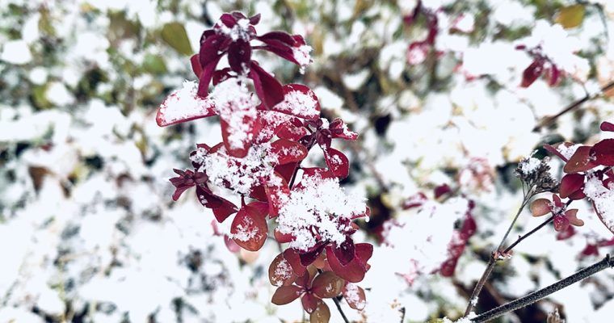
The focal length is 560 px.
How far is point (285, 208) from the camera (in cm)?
18.4
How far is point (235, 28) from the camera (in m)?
0.17
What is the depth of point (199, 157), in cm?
18.9
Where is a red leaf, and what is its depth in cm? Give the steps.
Pixel: (183, 107)
Edges: (156, 114), (211, 101)
Span in pixels = √((211 − 156)² + (114 − 101)²) = 57 px
Actual span ≈ 1.8 cm
Distance from the camera = focal length × actual span / span in pixels = 560 × 1.8 / 57 = 17.7 cm
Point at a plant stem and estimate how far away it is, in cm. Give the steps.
Pixel: (495, 257)
Edges: (464, 315), (532, 187)
Span in pixels = √((532 − 464)² + (315 − 187)²) = 145 px
Actual span ≈ 5.5 cm
Distance from the camera = focal length × actual span / span in pixels = 560 × 5.5 / 145 = 21.2 cm
